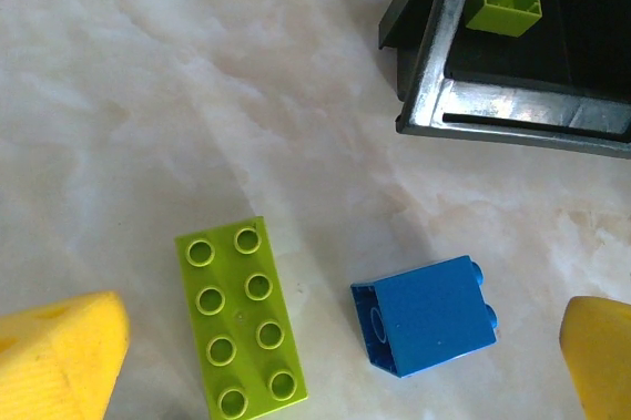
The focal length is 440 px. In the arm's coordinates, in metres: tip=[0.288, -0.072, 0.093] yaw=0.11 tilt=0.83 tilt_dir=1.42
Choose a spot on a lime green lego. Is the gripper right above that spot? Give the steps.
Lime green lego: at (253, 378)
Spot straight below the gripper: (295, 314)
Offset right in the image ≈ -0.013 m
Offset up in the image ≈ -0.020 m
Image right, in the arm's axes = (cos(yaw), sin(yaw)) = (cos(0.11), sin(0.11)) = (0.994, 0.110)
Image up, in the arm's axes = (-sin(yaw), cos(yaw)) = (-0.110, 0.994)
Move = offset right × image right + offset up × image up = -0.013 × (0.994, 0.110) + (-0.020) × (-0.110, 0.994) = (-0.011, -0.021) m
New position = tip + move = (0.288, -0.072) + (-0.011, -0.021) = (0.277, -0.093) m
Distance to move = √((-0.011)² + (-0.021)²) = 0.024 m
Lined up (within 0.02 m)? 0.024 ≥ 0.02, so no
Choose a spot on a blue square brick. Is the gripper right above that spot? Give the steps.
Blue square brick: at (423, 317)
Spot straight below the gripper: (295, 314)
Offset right in the image ≈ 0.042 m
Offset up in the image ≈ -0.001 m
Image right, in the arm's axes = (cos(yaw), sin(yaw)) = (cos(0.11), sin(0.11)) = (0.994, 0.110)
Image up, in the arm's axes = (-sin(yaw), cos(yaw)) = (-0.110, 0.994)
Move = offset right × image right + offset up × image up = 0.042 × (0.994, 0.110) + (-0.001) × (-0.110, 0.994) = (0.042, 0.004) m
New position = tip + move = (0.288, -0.072) + (0.042, 0.004) = (0.330, -0.068) m
Distance to move = √(0.042² + 0.004²) = 0.042 m
Lined up (within 0.02 m)? 0.042 ≥ 0.02, so no
